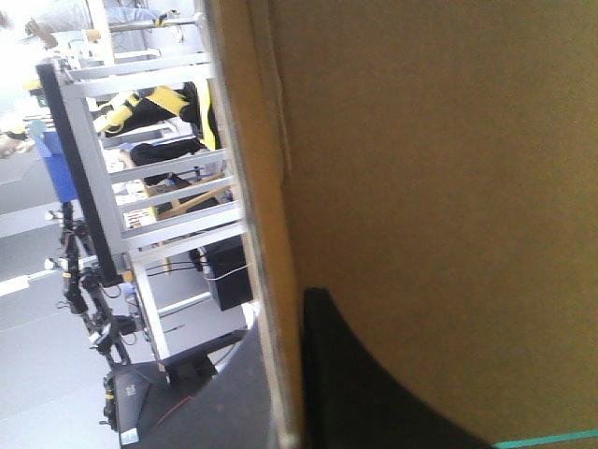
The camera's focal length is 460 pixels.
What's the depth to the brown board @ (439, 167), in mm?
145 millimeters or so.
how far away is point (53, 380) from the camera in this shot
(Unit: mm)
I'd estimate 2823 millimeters.
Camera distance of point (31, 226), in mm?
Somewhere near 3809 millimeters.
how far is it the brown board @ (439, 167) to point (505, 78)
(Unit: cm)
I'd say 3.3 centimeters.
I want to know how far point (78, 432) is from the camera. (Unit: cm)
About 257.6 centimeters from the camera.
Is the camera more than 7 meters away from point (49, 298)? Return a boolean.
False
